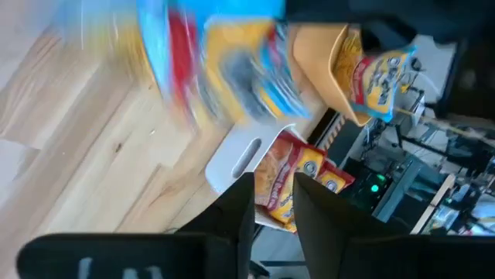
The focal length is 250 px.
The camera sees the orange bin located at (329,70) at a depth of 0.320 m.
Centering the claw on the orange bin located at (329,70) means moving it 0.089 m right and 0.027 m up.
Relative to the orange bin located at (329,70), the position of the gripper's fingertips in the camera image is lower.
